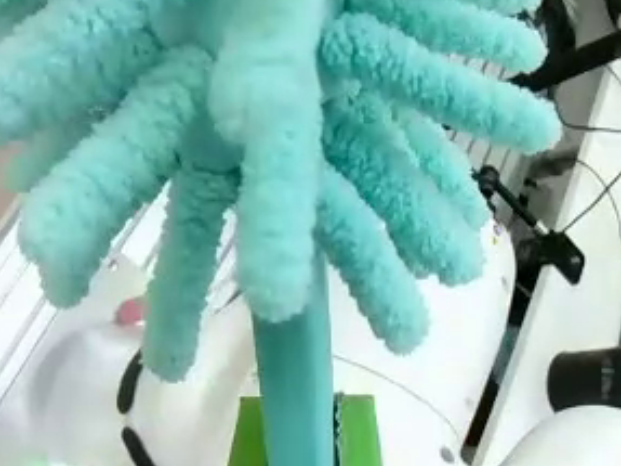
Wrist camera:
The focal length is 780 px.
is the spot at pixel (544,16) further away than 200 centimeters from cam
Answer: no
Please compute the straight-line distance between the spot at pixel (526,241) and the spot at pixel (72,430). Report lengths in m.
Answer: About 0.570 meters apart.
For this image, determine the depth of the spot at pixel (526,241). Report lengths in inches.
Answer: 35.8 inches.
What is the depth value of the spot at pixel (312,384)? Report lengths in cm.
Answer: 11.1 centimeters from the camera.
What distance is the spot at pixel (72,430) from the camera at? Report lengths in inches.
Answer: 22.9 inches from the camera.
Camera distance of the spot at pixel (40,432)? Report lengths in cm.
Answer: Around 59.8 centimeters.
